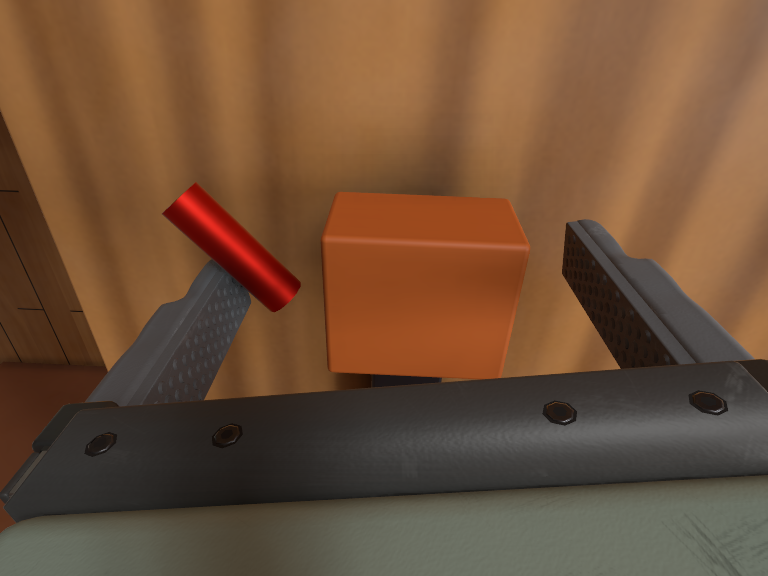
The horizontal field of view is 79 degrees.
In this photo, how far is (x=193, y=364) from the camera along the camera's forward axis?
0.412 ft

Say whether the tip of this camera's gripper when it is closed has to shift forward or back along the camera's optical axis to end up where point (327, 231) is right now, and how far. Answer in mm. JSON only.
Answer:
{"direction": "back", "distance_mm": 24}

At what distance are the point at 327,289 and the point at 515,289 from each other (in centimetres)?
5.8

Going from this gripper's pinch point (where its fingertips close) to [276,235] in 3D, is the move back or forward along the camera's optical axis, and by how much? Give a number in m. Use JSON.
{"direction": "forward", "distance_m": 0.050}

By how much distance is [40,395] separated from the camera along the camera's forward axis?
141.7 cm

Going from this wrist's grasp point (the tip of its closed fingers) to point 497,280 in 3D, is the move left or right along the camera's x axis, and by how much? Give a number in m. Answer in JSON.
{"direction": "right", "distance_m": 0.029}

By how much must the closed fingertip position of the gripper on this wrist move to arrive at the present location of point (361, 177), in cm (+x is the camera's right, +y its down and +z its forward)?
(-1.5, -3.8, 3.3)

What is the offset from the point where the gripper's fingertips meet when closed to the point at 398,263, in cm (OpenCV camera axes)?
(-0.1, 0.1, -2.3)

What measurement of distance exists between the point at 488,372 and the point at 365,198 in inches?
2.90

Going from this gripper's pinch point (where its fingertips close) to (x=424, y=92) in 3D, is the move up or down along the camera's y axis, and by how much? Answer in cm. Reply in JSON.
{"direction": "up", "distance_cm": 6.5}

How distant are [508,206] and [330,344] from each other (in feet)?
0.250

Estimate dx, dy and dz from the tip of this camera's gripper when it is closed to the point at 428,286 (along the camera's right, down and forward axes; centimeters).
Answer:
(0.8, 0.8, -1.9)

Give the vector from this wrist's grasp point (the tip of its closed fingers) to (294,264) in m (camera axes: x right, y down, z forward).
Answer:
(-0.048, -0.003, 0.059)

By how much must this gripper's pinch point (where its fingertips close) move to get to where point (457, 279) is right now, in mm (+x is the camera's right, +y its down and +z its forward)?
(17, 6, -21)

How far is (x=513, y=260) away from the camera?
0.138 meters

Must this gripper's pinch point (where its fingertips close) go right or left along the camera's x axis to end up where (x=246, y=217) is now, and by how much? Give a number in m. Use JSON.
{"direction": "left", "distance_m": 0.067}

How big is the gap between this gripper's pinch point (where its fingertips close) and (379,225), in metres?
0.023

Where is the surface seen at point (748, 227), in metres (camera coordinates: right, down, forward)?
(0.157, -0.026, 0.202)

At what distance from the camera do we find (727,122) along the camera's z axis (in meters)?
0.179

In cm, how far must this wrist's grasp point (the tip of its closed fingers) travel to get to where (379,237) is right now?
2.8
